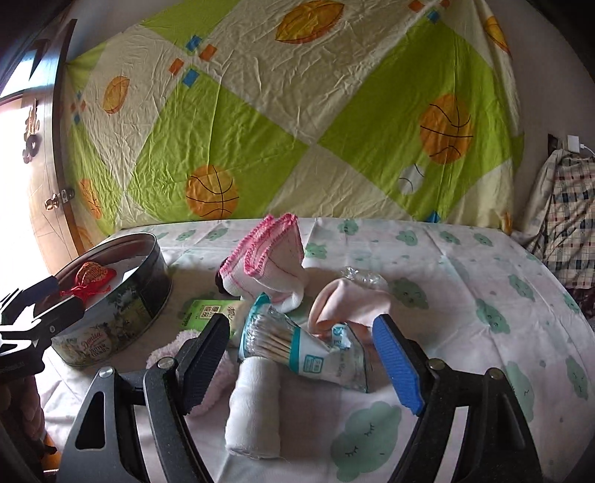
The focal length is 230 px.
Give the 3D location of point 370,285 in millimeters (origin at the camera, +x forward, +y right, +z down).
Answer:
(203, 64, 27)

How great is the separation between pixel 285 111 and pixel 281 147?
0.255ft

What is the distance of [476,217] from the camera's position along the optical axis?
42.6cm

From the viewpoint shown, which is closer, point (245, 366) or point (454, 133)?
point (245, 366)

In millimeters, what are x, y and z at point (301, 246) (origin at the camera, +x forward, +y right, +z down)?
(286, 1, -12)

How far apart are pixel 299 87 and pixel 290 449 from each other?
522 mm

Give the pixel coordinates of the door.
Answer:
[45, 178]

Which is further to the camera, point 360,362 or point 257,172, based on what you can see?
point 257,172

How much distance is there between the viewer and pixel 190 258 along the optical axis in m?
0.39

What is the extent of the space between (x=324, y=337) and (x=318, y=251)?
0.20 meters

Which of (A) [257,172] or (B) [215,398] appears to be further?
(A) [257,172]

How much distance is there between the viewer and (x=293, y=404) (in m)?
0.15

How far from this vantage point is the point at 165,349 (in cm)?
16.4

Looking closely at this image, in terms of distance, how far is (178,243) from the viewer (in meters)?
0.47

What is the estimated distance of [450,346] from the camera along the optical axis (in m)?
0.18

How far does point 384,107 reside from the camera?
1.189 ft

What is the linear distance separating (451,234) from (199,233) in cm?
56.5

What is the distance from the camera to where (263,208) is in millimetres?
525
